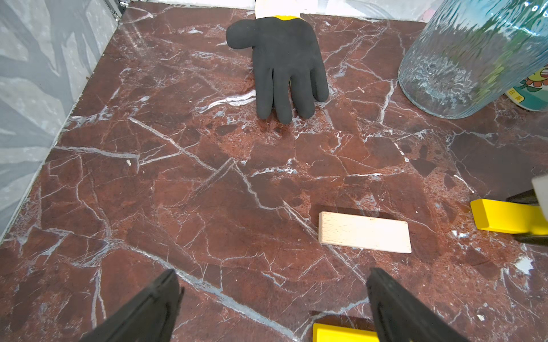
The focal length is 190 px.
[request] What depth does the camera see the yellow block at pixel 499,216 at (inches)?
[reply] 8.0 inches
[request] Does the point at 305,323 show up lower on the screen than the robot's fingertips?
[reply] yes
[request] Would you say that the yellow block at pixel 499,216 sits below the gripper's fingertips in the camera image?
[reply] no
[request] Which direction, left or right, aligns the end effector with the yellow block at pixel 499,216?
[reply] right
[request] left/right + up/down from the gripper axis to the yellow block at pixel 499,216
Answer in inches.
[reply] 9.5 inches to the right and 1.8 inches down
